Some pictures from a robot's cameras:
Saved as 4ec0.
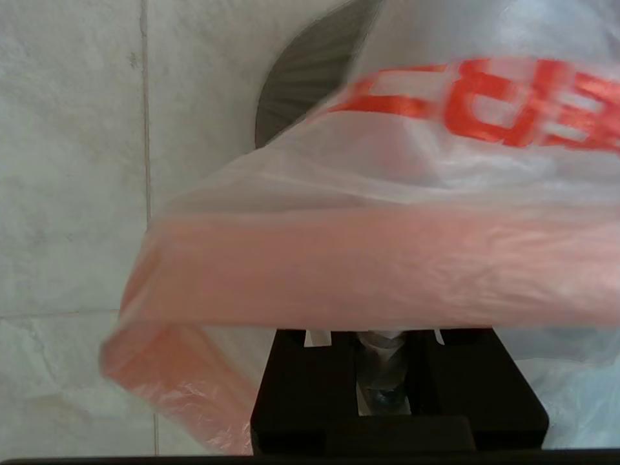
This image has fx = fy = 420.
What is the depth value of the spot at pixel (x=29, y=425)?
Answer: Around 365 mm.
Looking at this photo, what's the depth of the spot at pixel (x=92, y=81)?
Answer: Roughly 297 mm.
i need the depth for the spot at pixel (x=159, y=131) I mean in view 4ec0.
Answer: 320 mm.
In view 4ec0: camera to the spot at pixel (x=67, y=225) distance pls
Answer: I'd estimate 322 mm.
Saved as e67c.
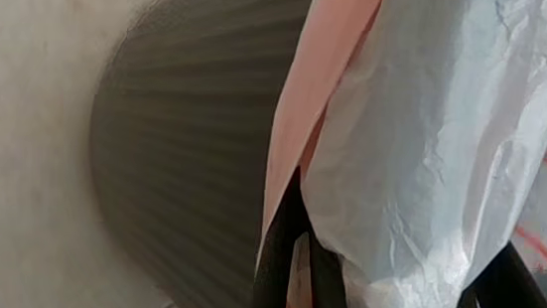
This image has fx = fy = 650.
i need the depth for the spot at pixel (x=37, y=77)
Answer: I'd estimate 378 mm.
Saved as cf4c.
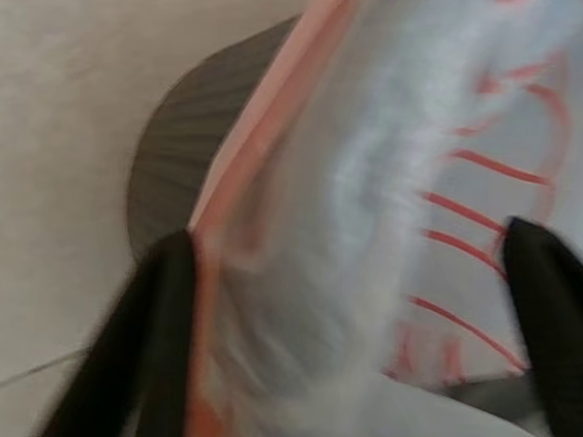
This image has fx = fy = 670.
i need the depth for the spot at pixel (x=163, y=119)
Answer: Close to 347 mm.
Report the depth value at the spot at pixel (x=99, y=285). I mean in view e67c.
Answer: Approximately 381 mm.
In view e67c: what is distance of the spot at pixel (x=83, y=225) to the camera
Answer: 381 mm or so.
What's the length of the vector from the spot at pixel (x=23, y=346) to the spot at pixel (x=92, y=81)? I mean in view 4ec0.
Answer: The distance is about 215 mm.
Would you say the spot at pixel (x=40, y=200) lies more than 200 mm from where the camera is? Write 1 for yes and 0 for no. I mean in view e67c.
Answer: 1
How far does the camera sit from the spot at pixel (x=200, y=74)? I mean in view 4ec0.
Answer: Estimated at 316 mm.
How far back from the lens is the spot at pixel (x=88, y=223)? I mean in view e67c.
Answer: Around 383 mm.
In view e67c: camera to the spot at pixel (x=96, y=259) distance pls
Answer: Estimated at 382 mm.
